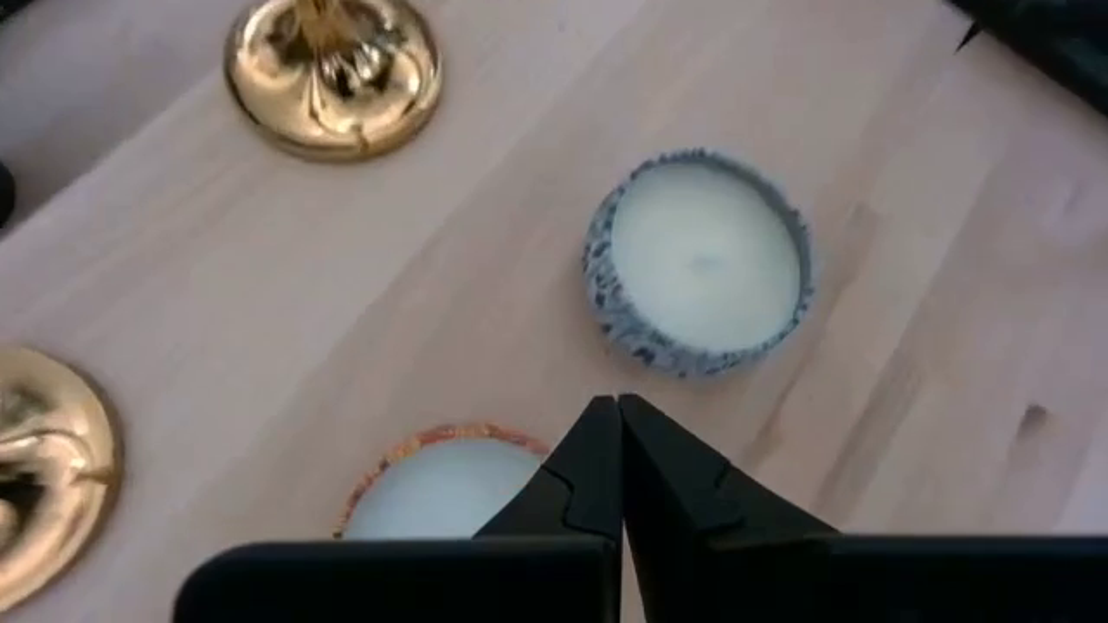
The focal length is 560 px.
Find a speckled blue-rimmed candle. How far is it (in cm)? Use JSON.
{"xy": [698, 244], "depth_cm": 15.6}
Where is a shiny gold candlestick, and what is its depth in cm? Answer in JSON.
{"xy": [333, 63], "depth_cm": 16.6}
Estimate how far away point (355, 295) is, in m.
0.164
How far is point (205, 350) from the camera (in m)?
0.153
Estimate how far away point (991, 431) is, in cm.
35.0
